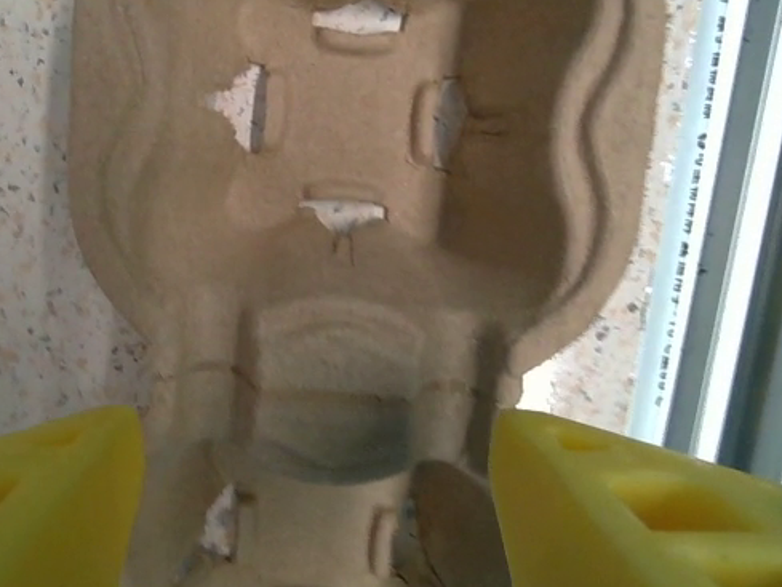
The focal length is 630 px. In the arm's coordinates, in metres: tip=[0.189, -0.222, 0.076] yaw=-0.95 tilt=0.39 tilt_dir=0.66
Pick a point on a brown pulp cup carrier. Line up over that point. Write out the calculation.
Brown pulp cup carrier: pixel (341, 360)
Spot straight below the gripper: (317, 389)
Gap right in the picture: about 0.005 m
Gap up in the picture: about 0.005 m
Picture right, in the arm's axes = (cos(yaw), sin(yaw)) = (cos(-0.95), sin(-0.95)) = (0.582, -0.813)
Picture up, in the arm's axes = (-sin(yaw), cos(yaw)) = (0.813, 0.582)
Move = gap right * picture right + gap up * picture up = 0.005 * (0.582, -0.813) + 0.005 * (0.813, 0.582) = (0.007, -0.001) m
Target = tip + move = (0.189, -0.222) + (0.007, -0.001) = (0.196, -0.223) m
Length of the move = sqrt(0.007^2 + (-0.001)^2) = 0.007 m
Lined up to begin with (within 0.02 m)? 0.007 < 0.02, so yes
